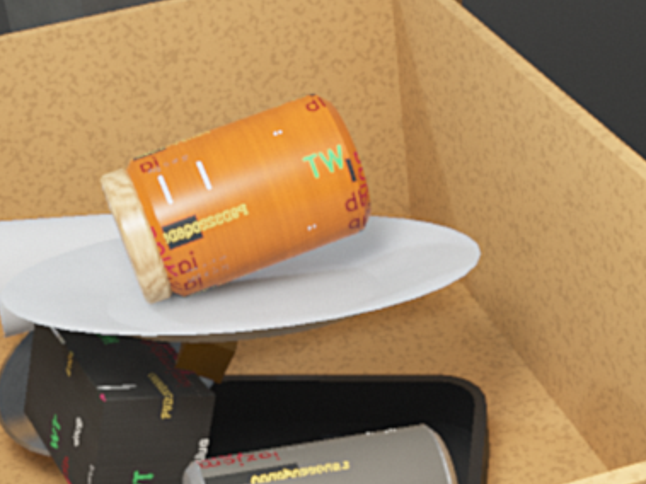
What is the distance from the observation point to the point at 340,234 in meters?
0.783

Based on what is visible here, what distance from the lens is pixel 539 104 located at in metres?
0.829

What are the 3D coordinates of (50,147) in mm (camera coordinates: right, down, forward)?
(-197, -68, 1033)

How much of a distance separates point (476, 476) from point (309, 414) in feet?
0.489

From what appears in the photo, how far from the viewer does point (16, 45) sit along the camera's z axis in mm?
991

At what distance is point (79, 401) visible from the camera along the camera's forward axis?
774 millimetres

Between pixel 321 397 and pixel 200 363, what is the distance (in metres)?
0.147

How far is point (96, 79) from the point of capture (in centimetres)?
102.0

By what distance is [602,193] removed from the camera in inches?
30.39

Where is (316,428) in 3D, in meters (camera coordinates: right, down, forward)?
(-0.004, 0.120, 0.921)

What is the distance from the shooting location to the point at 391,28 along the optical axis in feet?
3.512

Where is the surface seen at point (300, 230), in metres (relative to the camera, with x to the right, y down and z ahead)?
(-0.012, -0.006, 0.766)

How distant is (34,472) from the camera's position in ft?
3.008

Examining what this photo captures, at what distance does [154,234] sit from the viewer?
74.8 cm
